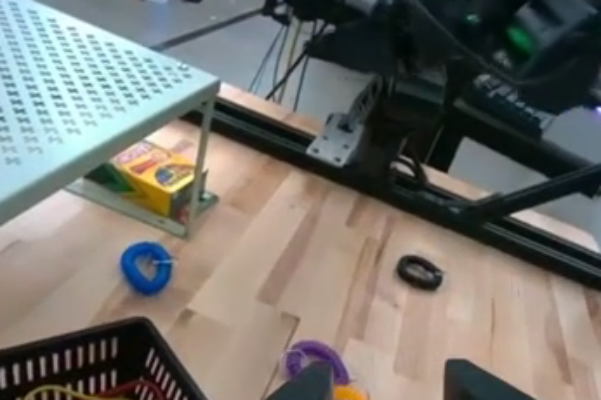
How far does the TCP still need to travel forward to reach the level of the black basket at pixel (106, 355)?
21.1 centimetres.
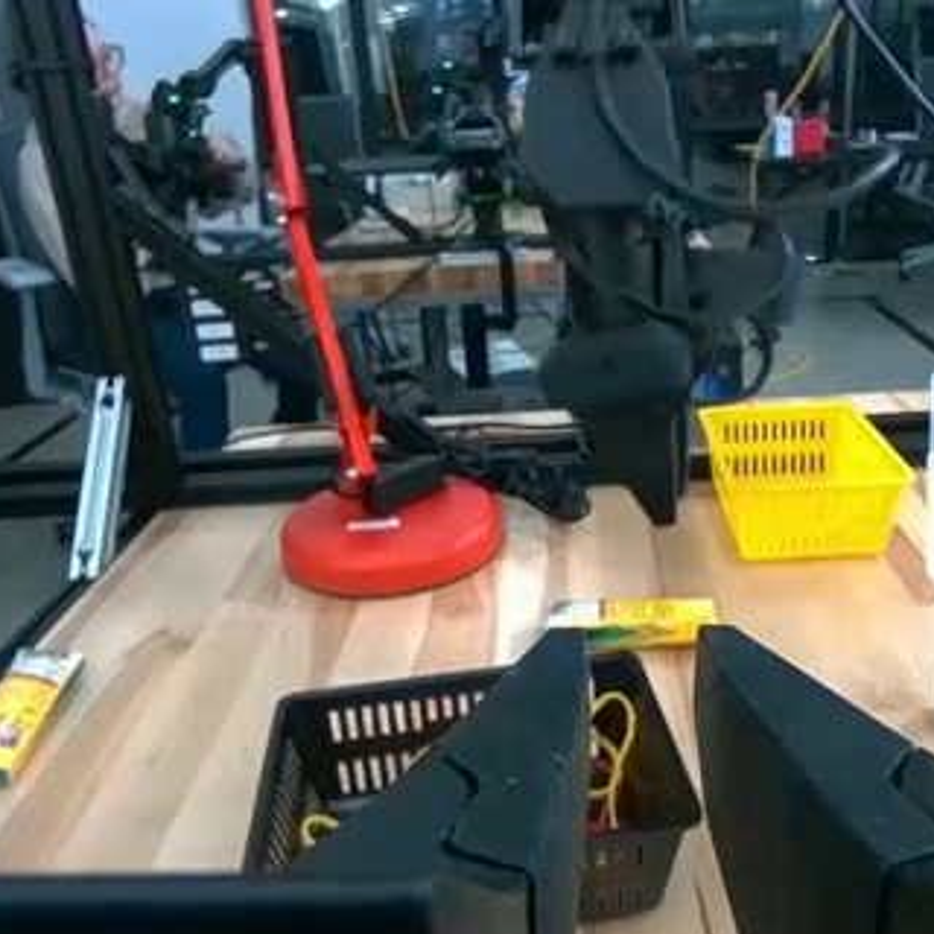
How far does the TCP still need to travel forward to reach the level of the black basket at pixel (354, 731)?
25.2 centimetres.
